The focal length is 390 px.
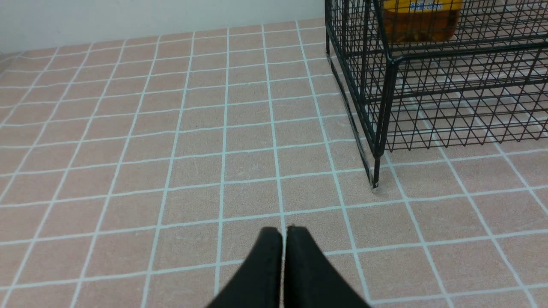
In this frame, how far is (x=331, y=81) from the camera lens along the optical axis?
44.3 cm

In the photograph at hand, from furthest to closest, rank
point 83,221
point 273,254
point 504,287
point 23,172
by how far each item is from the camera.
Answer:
point 23,172, point 83,221, point 504,287, point 273,254

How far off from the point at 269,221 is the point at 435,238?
121mm

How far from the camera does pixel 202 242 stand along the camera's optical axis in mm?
289

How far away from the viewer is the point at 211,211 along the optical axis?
31.1 cm

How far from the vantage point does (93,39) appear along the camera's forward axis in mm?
562

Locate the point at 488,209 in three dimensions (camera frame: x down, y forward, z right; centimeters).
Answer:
(3.8, 29.3, 16.1)

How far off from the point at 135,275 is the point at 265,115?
0.666 ft

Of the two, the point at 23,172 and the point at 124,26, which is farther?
the point at 124,26

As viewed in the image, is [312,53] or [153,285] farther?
[312,53]

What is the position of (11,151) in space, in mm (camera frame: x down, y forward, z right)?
(-8, 386, -263)

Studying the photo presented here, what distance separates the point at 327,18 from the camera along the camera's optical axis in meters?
0.459

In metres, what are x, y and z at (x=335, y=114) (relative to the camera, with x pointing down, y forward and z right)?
(-0.046, 0.397, 0.062)

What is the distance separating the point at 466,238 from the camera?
0.904 ft

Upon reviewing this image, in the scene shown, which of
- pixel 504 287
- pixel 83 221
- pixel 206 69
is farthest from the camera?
pixel 206 69

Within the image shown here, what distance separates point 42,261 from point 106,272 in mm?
53

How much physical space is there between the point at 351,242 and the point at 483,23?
39.2 cm

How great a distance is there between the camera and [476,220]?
0.286 meters

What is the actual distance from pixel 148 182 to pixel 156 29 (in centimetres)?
30.6

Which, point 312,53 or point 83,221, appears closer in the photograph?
point 83,221

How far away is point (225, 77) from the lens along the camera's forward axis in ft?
1.528

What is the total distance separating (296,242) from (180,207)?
23.2 centimetres

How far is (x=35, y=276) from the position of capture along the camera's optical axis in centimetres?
27.6
